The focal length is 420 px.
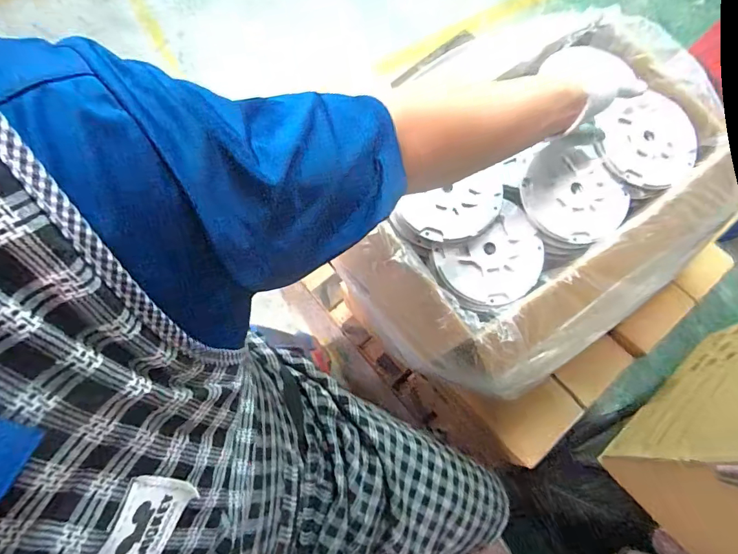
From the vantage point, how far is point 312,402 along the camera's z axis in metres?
0.466

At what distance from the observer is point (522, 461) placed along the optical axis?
2.101 ft

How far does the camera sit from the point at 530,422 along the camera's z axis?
66.3 cm

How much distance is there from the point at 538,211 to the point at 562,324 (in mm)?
144

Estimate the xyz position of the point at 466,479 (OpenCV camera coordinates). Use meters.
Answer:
(0.129, 0.270, 0.562)

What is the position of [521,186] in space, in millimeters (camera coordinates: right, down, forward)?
(195, -116, 540)

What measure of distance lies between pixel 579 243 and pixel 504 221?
0.096 metres

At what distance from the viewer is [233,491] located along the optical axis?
0.282m

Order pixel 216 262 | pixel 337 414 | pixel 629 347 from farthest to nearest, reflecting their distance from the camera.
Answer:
pixel 629 347 → pixel 337 414 → pixel 216 262

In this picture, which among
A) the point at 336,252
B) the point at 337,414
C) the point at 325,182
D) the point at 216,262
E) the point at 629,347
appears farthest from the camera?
the point at 629,347

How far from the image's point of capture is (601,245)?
50.7 cm

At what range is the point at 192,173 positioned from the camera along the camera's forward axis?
0.173 metres

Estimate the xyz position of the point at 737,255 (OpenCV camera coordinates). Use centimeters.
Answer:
(111.0, -6.3, 127.6)

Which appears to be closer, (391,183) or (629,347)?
(391,183)

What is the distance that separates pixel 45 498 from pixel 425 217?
1.476 ft

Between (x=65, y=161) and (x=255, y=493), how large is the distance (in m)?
0.277

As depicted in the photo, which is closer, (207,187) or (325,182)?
(207,187)

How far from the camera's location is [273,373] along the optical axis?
0.458 metres

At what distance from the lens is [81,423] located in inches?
5.88

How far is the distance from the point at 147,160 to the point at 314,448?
36.7cm

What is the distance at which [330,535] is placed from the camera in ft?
1.410

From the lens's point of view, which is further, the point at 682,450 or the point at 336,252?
the point at 682,450

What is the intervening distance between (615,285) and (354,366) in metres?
0.842
